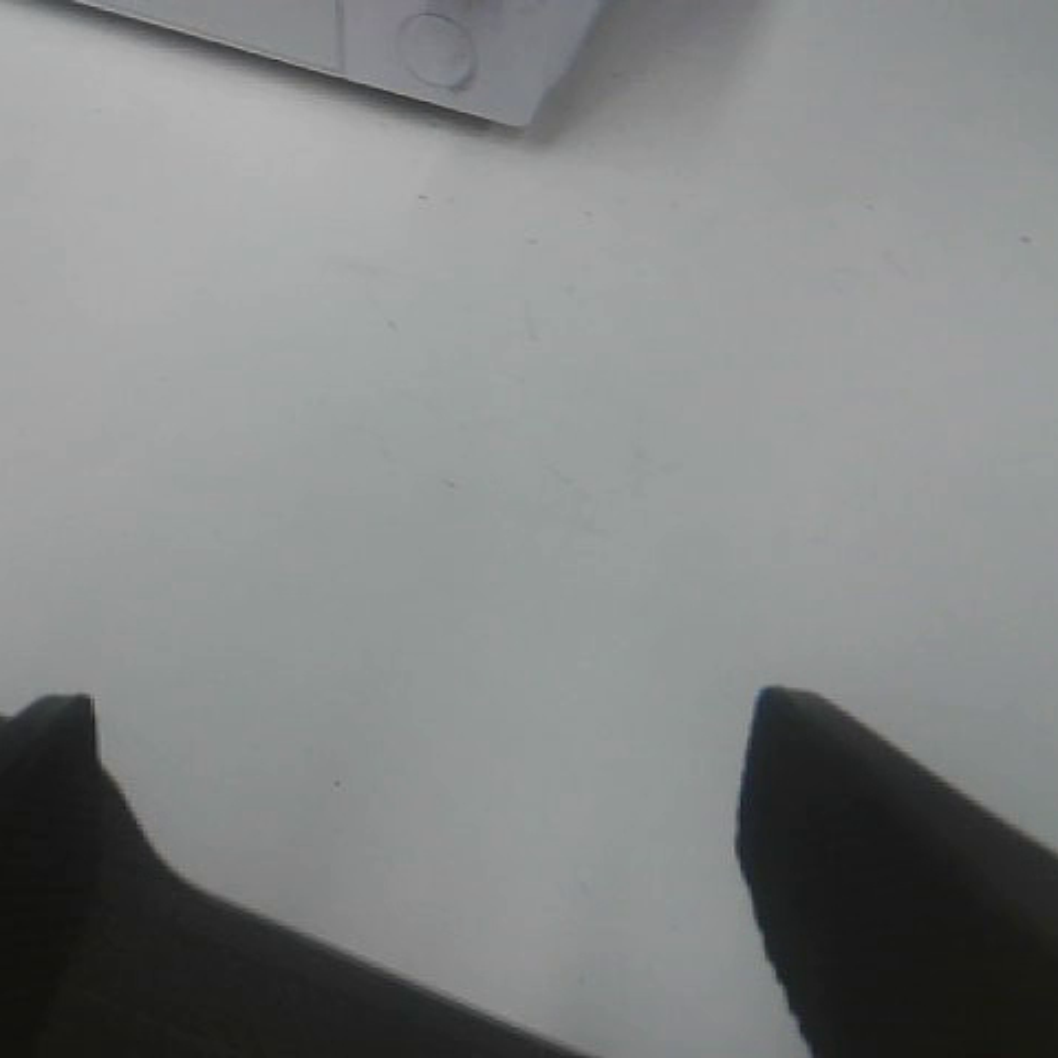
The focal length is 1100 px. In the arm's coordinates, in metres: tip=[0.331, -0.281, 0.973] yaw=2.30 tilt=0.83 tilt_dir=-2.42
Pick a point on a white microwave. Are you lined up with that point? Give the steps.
White microwave: pixel (474, 56)
Spot straight below the gripper: (389, 939)
Offset right in the picture ≈ 0.032 m
Offset up in the picture ≈ 0.350 m
Picture right, in the arm's axes = (cos(yaw), sin(yaw)) = (cos(2.30), sin(2.30)) = (-0.666, 0.746)
Picture up, in the arm's axes = (-sin(yaw), cos(yaw)) = (-0.746, -0.666)
Move = offset right × picture right + offset up × picture up = 0.032 × (-0.666, 0.746) + 0.350 × (-0.746, -0.666) = (-0.282, -0.209) m
New position = tip + move = (0.331, -0.281) + (-0.282, -0.209) = (0.049, -0.490) m
Distance to move = √((-0.282)² + (-0.209)²) = 0.351 m
Lined up (within 0.02 m)? 0.351 ≥ 0.02, so no
